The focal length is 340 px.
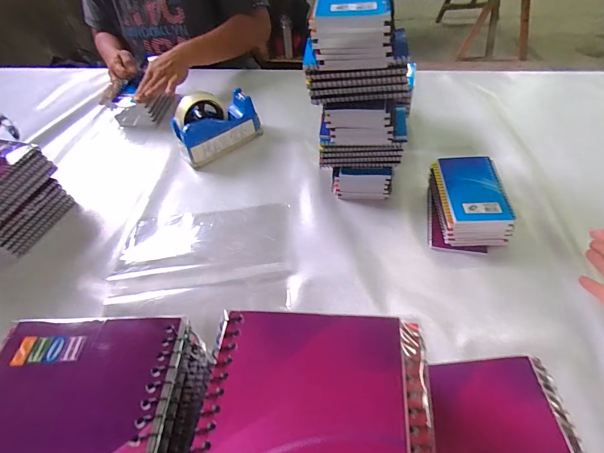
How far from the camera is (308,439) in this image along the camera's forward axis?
0.431 ft

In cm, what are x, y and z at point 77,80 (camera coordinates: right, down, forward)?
(-55.8, -36.5, 88.7)

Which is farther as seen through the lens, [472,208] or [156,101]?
[156,101]

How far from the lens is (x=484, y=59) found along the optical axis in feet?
6.25

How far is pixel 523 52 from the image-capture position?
1.78 metres

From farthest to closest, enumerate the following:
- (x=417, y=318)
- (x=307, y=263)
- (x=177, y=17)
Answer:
(x=177, y=17) → (x=307, y=263) → (x=417, y=318)

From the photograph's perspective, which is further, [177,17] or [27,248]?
[177,17]

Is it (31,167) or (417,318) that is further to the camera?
(31,167)

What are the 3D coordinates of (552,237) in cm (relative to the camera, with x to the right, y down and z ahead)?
(36.1, 1.6, 47.4)

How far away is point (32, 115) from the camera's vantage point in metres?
0.82

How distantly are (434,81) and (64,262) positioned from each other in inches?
32.52

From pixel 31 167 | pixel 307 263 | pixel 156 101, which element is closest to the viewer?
pixel 307 263

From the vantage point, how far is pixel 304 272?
493mm

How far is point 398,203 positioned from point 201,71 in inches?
22.13

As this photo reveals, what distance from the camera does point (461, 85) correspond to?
750 mm

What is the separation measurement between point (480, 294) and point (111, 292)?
0.52 meters

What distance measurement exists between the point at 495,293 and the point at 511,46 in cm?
253.2

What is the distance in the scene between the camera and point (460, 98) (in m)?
0.71

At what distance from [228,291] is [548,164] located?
597 mm

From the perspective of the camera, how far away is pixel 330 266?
0.49m

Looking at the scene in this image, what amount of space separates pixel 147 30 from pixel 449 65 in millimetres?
1749

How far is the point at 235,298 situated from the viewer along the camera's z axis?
1.535 feet

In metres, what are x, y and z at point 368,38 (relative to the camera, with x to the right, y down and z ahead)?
(0.075, -0.210, 0.379)
